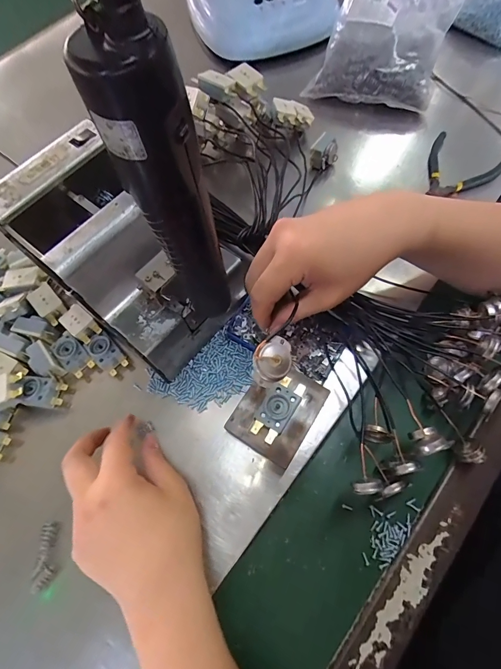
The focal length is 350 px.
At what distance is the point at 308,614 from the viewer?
28.9 cm

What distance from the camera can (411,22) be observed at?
19.77 inches

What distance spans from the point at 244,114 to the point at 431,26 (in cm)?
32.7

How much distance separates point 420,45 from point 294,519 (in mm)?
622

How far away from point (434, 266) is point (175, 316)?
226 mm

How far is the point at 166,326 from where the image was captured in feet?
0.958

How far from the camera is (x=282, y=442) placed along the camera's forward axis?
299 millimetres

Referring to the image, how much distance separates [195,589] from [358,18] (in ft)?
2.194

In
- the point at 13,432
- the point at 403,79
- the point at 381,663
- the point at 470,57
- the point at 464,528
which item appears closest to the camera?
the point at 381,663

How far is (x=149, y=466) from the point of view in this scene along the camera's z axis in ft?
0.946

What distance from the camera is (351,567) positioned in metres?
0.299

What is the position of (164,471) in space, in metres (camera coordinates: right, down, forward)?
(-0.072, 0.115, 0.292)

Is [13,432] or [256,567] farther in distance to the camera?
[13,432]

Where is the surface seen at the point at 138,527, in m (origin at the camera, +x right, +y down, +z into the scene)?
(-0.080, 0.137, 0.247)

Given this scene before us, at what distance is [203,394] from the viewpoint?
1.131 feet

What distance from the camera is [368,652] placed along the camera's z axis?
27.3cm

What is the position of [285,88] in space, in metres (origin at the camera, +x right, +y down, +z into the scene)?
(0.060, -0.418, 0.593)

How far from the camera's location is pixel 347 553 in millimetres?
303

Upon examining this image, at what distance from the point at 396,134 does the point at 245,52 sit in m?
0.270

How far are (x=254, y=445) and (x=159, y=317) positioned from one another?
5.35 inches

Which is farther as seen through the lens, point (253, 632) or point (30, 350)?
point (30, 350)

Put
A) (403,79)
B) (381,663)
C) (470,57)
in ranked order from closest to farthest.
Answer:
(381,663)
(403,79)
(470,57)

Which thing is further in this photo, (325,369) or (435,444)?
(325,369)
